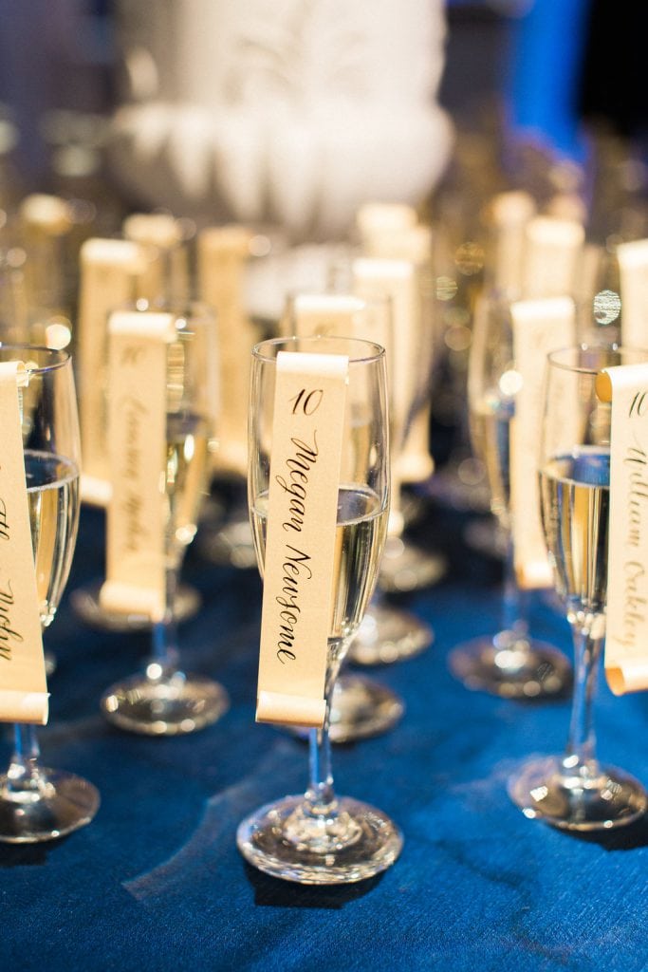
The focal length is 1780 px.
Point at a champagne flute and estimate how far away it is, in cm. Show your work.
Position in the image: (361, 535)
Edges: (323, 882), (334, 337)
Size in pixels = √((334 - 323)² + (882 - 337)²) = 545 px
Real size ≈ 21.6 cm
Depth = focal length · real size / size in pixels = 1780 · 21.6 / 545 = 70.5 cm
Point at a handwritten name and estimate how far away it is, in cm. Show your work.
Position in the image: (292, 554)
Edges: (285, 663), (302, 439)
Size in pixels = √((302 - 285)² + (663 - 439)²) = 225 px
Real size ≈ 8.5 cm
Depth = focal length · real size / size in pixels = 1780 · 8.5 / 225 = 67.2 cm
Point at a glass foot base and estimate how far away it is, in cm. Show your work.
Position in the image: (320, 843)
Edges: (236, 839), (401, 845)
Size in pixels = √((401 - 236)² + (845 - 839)²) = 165 px
Real size ≈ 6.8 cm
Depth = focal length · real size / size in pixels = 1780 · 6.8 / 165 = 73.4 cm
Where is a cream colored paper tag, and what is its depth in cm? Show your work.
Position in the image: (300, 536)
Edges: (288, 723), (312, 356)
Size in pixels = √((312 - 288)² + (723 - 356)²) = 368 px
Real size ≈ 13.9 cm
Depth = focal length · real size / size in pixels = 1780 · 13.9 / 368 = 67.2 cm
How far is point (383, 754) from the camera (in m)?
0.811
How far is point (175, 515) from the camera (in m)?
0.816
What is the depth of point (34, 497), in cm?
70.0
